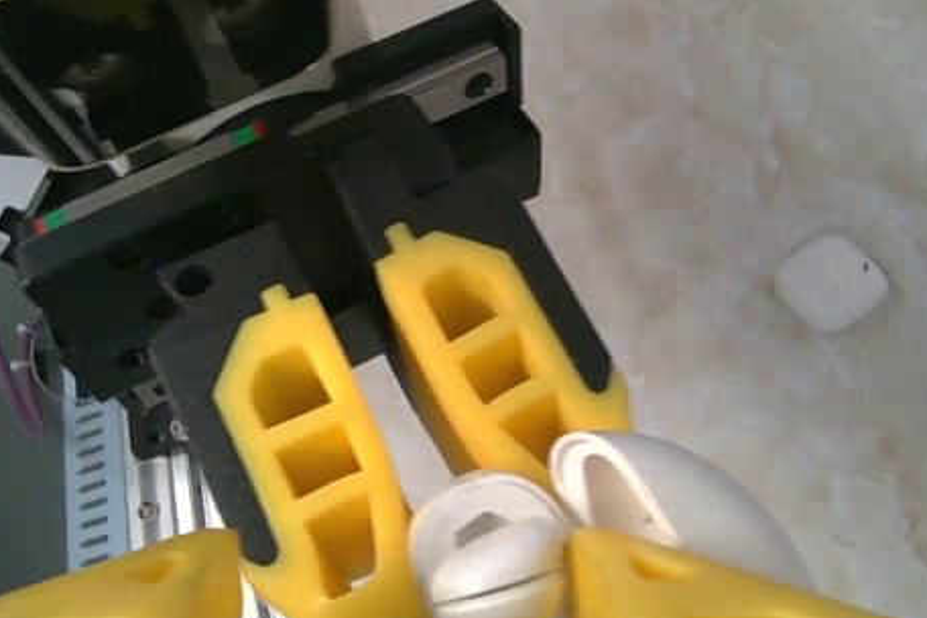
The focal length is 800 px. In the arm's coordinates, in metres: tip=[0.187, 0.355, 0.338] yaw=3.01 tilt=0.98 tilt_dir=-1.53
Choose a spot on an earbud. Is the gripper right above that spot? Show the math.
Earbud: at (492, 574)
Spot straight below the gripper: (406, 568)
Offset right in the picture ~ 0.010 m
Offset up in the picture ~ -0.002 m
Picture right, in the arm's axes = (cos(yaw), sin(yaw)) = (cos(3.01), sin(3.01)) = (-0.991, 0.131)
Picture up, in the arm's axes = (-sin(yaw), cos(yaw)) = (-0.131, -0.991)
Move = offset right * picture right + offset up * picture up = 0.010 * (-0.991, 0.131) + (-0.002) * (-0.131, -0.991) = (-0.010, 0.003) m
Target = tip + move = (0.187, 0.355) + (-0.010, 0.003) = (0.177, 0.358) m
Length of the move = sqrt((-0.010)**2 + 0.003**2) = 0.010 m
Lined up (within 0.02 m)? 0.010 < 0.02, so yes
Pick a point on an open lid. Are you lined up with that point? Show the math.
Open lid: at (665, 482)
Spot straight below the gripper: (406, 568)
Offset right in the picture ~ 0.030 m
Offset up in the picture ~ 0.008 m
Picture right, in the arm's axes = (cos(yaw), sin(yaw)) = (cos(3.01), sin(3.01)) = (-0.991, 0.131)
Picture up, in the arm's axes = (-sin(yaw), cos(yaw)) = (-0.131, -0.991)
Move = offset right * picture right + offset up * picture up = 0.030 * (-0.991, 0.131) + 0.008 * (-0.131, -0.991) = (-0.031, -0.004) m
Target = tip + move = (0.187, 0.355) + (-0.031, -0.004) = (0.156, 0.351) m
Length of the move = sqrt((-0.031)**2 + (-0.004)**2) = 0.031 m
Lined up (within 0.02 m)? 0.031 >= 0.02, so no
